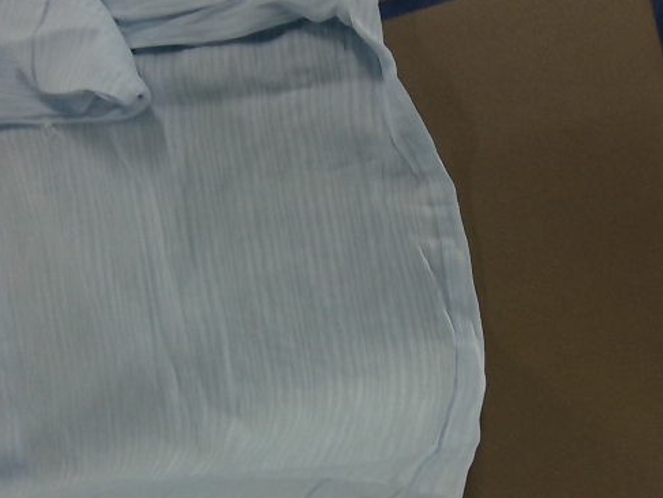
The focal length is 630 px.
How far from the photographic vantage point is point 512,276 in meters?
0.30

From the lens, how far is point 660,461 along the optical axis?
0.28m

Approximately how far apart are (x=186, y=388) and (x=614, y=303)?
22.2 cm

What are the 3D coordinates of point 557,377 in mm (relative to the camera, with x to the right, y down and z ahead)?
(107, 61, 296)

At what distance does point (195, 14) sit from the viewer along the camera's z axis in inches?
13.55

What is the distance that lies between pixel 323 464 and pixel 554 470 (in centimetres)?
11.3

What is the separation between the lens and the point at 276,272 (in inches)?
13.06

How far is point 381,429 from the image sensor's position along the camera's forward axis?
1.031 ft

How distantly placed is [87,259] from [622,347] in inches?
11.17

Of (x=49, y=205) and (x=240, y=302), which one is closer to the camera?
(x=240, y=302)

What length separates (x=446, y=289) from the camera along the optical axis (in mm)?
310

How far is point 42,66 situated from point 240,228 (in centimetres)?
14.7

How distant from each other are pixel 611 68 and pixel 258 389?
0.23m

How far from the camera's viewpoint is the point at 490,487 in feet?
0.99

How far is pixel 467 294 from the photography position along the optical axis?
1.008 feet

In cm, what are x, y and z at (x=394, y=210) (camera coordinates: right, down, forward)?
(3.2, -1.9, 31.7)

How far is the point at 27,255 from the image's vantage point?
0.37 m

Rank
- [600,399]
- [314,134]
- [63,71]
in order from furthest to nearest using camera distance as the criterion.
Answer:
1. [63,71]
2. [314,134]
3. [600,399]

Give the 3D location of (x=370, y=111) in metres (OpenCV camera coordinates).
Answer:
(0.020, -0.070, 0.320)

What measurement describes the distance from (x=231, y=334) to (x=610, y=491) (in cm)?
20.1

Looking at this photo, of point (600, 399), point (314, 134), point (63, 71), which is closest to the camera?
point (600, 399)

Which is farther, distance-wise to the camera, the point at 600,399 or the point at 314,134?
the point at 314,134
